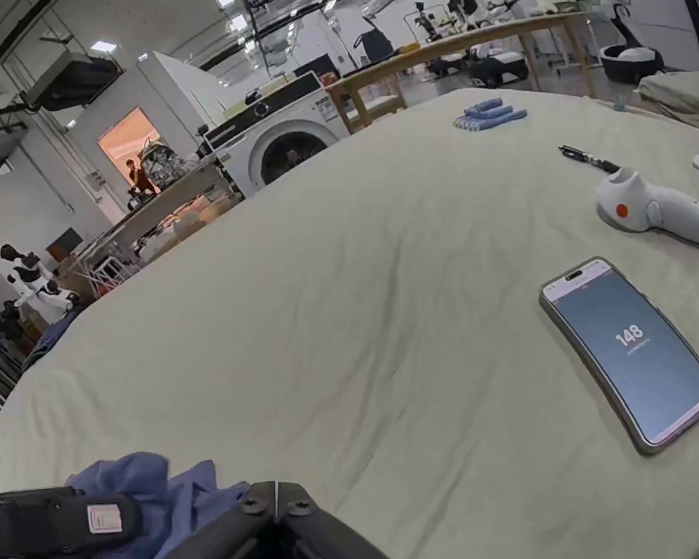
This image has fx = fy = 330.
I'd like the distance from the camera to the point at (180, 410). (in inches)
It's roughly 13.0 in from the lens.

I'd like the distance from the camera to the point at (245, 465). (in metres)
Depth: 0.239 m.

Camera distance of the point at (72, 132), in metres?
Its depth is about 4.745 m.

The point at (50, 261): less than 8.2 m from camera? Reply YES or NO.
YES

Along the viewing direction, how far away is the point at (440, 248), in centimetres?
The camera is 36.6 cm from the point at (440, 248).

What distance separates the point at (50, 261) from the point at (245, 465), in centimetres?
Around 615.3 cm.

